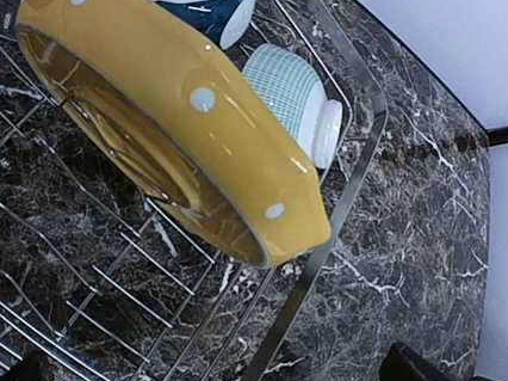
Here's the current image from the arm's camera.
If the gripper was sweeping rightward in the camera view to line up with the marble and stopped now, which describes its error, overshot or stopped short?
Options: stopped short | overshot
overshot
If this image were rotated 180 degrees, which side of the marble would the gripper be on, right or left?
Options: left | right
left
